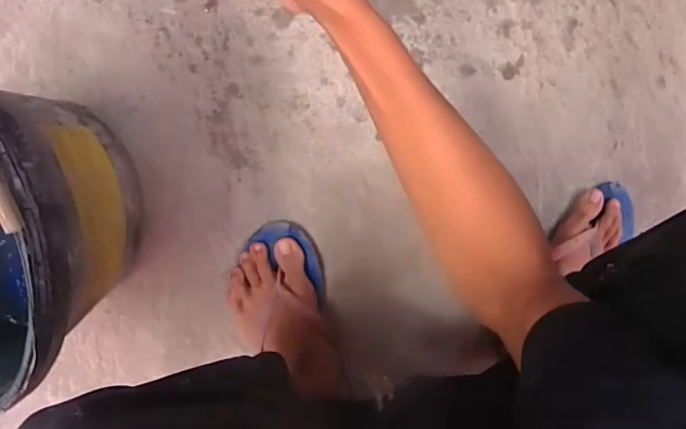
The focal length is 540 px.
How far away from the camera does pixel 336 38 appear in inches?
12.96

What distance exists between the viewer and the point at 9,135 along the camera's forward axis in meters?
0.325

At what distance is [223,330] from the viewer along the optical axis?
67.1 cm

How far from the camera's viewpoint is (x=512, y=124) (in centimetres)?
63.1

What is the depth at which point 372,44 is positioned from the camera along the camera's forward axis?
324 mm

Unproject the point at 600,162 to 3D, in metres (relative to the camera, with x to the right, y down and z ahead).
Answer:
(0.333, -0.055, 0.643)

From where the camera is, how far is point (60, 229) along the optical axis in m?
0.360

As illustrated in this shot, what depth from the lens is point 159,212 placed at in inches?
25.25

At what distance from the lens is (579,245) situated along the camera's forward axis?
2.023 feet

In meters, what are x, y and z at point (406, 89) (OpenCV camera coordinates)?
(0.040, -0.078, 0.334)

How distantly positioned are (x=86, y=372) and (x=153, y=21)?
0.489 meters

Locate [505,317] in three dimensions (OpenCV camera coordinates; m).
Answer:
(0.116, 0.077, 0.374)

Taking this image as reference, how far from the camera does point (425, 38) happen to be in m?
0.611
